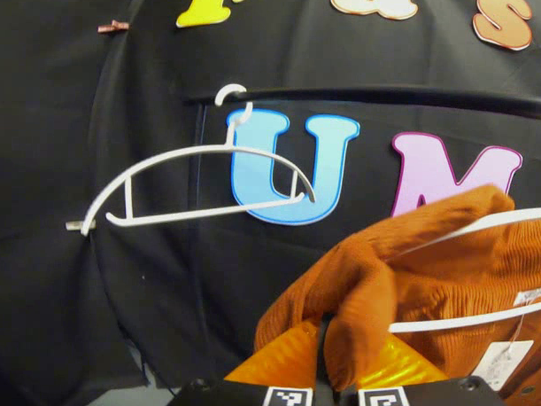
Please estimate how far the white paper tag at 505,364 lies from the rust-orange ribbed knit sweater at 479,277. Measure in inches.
5.0 inches.
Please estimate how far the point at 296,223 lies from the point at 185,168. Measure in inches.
13.3 inches.
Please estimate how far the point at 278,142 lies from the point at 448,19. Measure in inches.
22.8 inches.
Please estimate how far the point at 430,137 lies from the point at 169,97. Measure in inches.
27.2 inches.
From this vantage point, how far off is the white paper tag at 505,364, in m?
0.143 metres.
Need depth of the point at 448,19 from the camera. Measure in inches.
18.2 inches.
